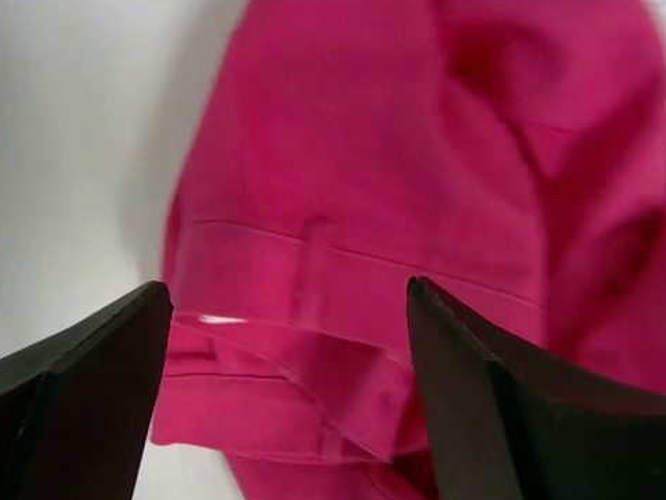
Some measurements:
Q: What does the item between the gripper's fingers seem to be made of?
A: It seems to be made of soft woven or knitted fabric.
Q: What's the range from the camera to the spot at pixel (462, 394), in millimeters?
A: 101 millimetres
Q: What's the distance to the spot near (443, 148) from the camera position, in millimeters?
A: 239 millimetres
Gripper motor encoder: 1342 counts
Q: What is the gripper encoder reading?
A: 1342 counts
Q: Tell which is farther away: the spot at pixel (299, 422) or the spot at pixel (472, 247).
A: the spot at pixel (299, 422)
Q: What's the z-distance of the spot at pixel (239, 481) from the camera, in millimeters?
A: 305 millimetres
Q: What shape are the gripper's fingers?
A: They are elongated and taper toward their rounded tips.
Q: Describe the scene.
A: A bright pink piece of cloth lies folded and rumpled on a pale, plain surface. Two dark gripper fingers reach in from the bottom corners of the view.
